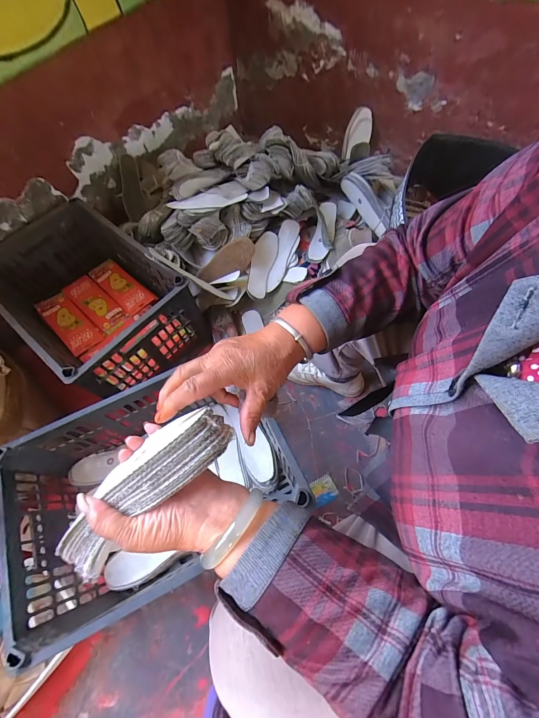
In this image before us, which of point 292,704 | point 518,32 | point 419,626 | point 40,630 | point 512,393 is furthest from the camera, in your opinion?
point 518,32

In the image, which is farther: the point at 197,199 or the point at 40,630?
the point at 197,199

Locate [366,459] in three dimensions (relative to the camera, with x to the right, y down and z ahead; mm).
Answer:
(252, 262, 747)

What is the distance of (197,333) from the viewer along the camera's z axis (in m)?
0.88

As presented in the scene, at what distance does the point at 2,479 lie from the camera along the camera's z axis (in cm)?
53.3

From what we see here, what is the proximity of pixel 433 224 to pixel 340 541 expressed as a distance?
323 millimetres

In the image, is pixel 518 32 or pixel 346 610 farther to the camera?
pixel 518 32

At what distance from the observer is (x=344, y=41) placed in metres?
0.92

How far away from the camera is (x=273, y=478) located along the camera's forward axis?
0.70 metres

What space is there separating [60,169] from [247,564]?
1157mm

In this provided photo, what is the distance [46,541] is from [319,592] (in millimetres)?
600

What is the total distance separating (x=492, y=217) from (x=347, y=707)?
1.251 ft

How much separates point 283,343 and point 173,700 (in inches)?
30.86

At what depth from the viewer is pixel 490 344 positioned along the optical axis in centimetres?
17.1

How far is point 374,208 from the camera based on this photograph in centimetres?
84.8

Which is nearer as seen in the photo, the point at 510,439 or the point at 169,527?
the point at 510,439

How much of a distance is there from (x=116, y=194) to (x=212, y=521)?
3.713 ft

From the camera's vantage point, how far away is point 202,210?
2.591 ft

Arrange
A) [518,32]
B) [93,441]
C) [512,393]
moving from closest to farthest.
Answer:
[512,393], [93,441], [518,32]

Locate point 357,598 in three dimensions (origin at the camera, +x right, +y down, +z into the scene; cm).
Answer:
(6.8, 18.4, 21.9)

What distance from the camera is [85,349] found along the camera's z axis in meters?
0.86

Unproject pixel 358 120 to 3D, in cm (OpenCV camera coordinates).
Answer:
(31.6, -83.5, 104.3)

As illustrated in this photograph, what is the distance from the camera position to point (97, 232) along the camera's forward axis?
0.97 metres
